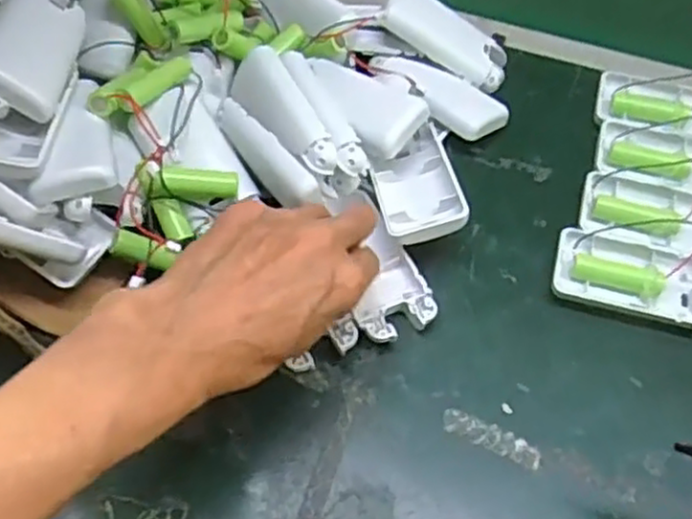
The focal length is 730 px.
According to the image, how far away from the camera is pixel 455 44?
0.472 m

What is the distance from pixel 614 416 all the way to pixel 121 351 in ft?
0.812

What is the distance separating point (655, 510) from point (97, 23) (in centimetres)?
39.9

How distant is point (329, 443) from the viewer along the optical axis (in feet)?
1.208

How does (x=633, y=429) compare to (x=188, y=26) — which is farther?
(x=188, y=26)

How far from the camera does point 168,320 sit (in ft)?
0.937

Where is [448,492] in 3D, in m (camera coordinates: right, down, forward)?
(0.050, 0.113, 0.356)

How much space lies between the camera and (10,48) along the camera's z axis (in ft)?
1.208

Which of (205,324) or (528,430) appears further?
(528,430)

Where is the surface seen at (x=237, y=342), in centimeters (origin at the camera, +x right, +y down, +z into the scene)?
(-4.3, 3.3, 29.4)

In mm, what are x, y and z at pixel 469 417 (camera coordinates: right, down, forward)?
(63, 80, 373)

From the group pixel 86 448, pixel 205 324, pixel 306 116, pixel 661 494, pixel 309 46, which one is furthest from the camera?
pixel 309 46

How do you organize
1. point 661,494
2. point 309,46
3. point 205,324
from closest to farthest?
1. point 205,324
2. point 661,494
3. point 309,46

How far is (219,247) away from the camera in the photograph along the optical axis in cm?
31.6

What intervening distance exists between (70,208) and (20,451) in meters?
0.166

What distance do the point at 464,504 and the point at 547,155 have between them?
22.6cm

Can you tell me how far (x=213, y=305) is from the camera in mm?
297

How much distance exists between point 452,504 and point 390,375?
7.2 centimetres

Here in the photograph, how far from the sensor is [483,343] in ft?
1.290

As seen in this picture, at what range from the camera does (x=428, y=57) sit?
0.473 meters

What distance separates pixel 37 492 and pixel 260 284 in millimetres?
112

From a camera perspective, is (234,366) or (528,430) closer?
(234,366)

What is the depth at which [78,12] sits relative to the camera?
41.8cm
